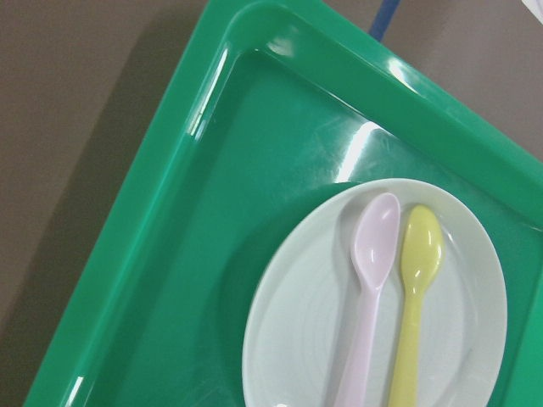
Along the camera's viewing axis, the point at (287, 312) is 21.6 centimetres out.
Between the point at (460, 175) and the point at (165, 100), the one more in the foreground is the point at (165, 100).
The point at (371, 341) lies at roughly 23.4 centimetres from the camera.
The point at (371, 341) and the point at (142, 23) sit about 20.4 centimetres from each other.
